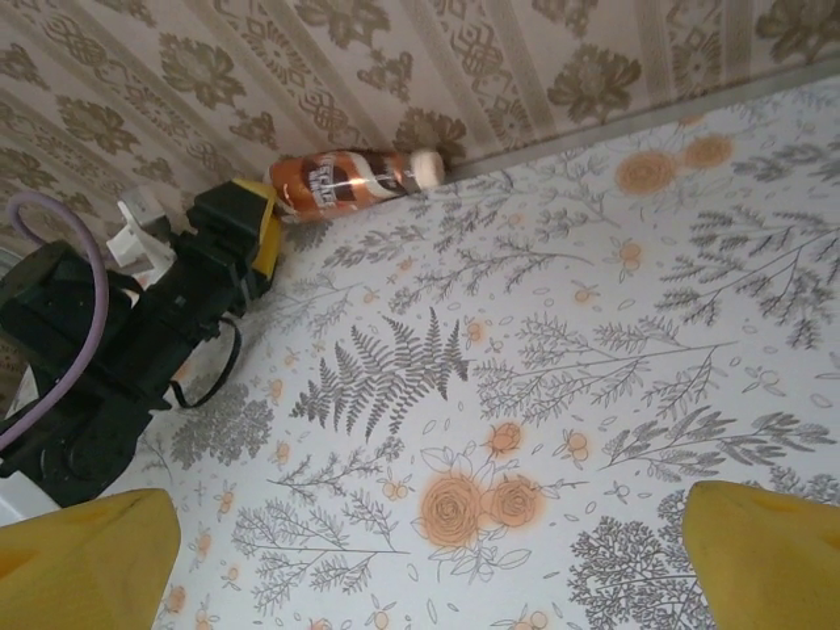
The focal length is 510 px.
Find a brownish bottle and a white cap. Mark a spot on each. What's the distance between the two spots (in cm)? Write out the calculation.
Brownish bottle: at (322, 187), depth ≈ 45.5 cm
White cap: at (427, 163), depth ≈ 45.8 cm
Offset across the image ≈ 9.6 cm
Depth offset = 45.8 - 45.5 = 0.3 cm
Straight-line distance = √(offset across the image² + depth offset²) = √(9.6² + 0.3²) = 9.6 cm
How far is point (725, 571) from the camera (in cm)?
8.2
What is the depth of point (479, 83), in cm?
39.9
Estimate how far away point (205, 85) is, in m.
0.424
